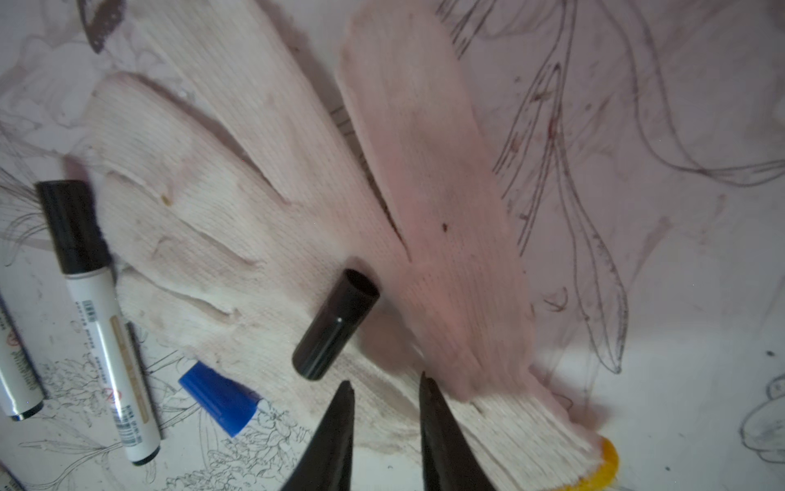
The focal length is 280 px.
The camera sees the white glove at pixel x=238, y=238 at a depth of 9.9 centimetres.
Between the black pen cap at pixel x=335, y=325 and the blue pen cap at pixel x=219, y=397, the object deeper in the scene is the blue pen cap.
